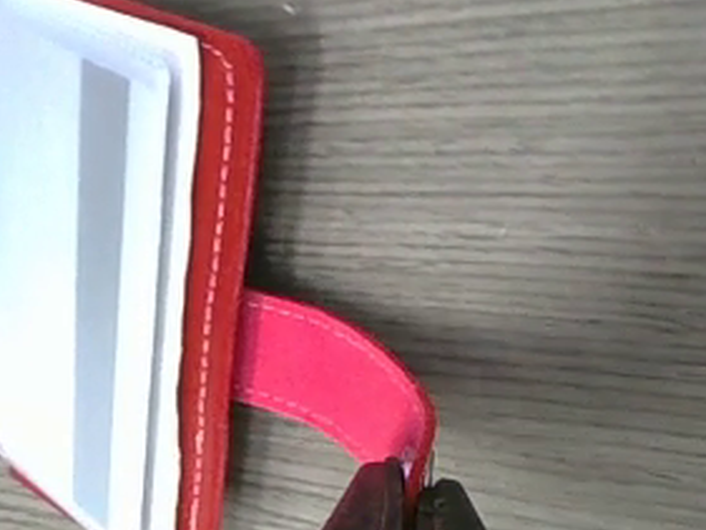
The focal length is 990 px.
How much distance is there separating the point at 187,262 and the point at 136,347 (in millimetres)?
20

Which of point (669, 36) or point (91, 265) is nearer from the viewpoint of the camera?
point (669, 36)

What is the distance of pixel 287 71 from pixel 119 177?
32 millimetres

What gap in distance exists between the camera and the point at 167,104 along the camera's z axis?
0.504ft

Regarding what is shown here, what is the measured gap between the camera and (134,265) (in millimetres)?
166

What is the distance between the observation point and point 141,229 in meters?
0.163

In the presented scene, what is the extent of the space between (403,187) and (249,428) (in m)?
0.059

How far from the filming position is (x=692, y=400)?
0.137 meters

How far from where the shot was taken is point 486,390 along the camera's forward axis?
0.510 ft

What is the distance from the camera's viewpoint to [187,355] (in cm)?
16.7

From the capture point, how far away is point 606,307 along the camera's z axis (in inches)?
5.55

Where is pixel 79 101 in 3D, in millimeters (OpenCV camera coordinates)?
(-44, -26, 166)

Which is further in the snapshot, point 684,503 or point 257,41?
point 257,41

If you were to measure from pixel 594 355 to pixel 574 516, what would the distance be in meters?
0.028

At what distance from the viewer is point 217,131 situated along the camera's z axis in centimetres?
15.4

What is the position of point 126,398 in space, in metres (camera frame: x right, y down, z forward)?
(-0.040, 0.024, 0.176)

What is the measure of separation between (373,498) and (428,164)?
2.09 inches

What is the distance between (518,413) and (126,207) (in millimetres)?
71

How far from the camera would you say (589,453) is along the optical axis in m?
0.148

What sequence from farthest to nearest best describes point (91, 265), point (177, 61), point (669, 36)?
point (91, 265)
point (177, 61)
point (669, 36)

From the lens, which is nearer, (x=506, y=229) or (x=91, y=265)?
(x=506, y=229)

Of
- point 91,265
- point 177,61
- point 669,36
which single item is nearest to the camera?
point 669,36

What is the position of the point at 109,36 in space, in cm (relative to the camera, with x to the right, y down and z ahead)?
(-3.7, -3.5, 15.9)
